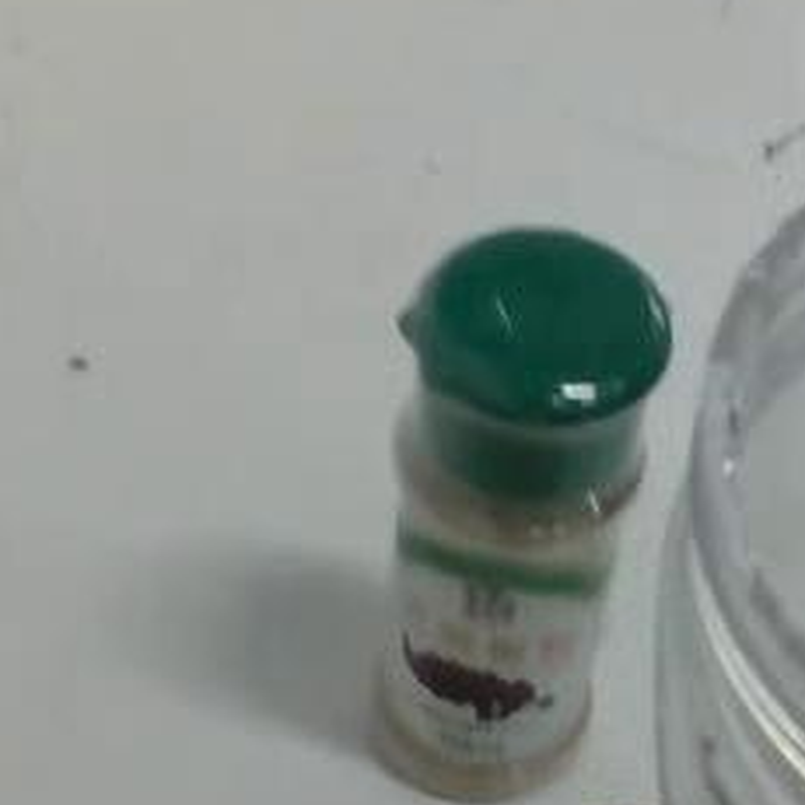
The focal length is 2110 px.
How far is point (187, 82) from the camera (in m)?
0.467
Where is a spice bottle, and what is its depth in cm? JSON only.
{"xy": [540, 330], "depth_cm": 29.3}
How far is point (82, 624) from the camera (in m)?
0.379
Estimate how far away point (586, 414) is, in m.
0.290
